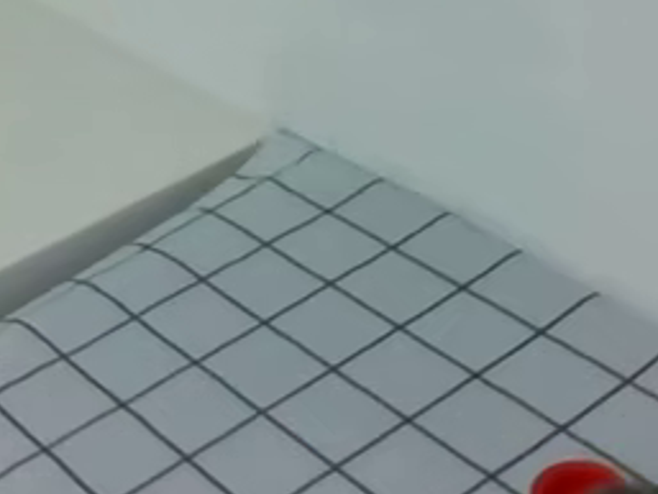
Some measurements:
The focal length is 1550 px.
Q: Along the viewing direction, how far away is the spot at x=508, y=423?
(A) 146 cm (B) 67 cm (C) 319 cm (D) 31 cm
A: B
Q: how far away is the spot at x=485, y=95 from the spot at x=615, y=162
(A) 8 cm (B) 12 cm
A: A
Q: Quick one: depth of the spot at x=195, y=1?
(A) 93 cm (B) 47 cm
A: A
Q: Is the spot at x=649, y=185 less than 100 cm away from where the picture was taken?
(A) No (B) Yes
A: B
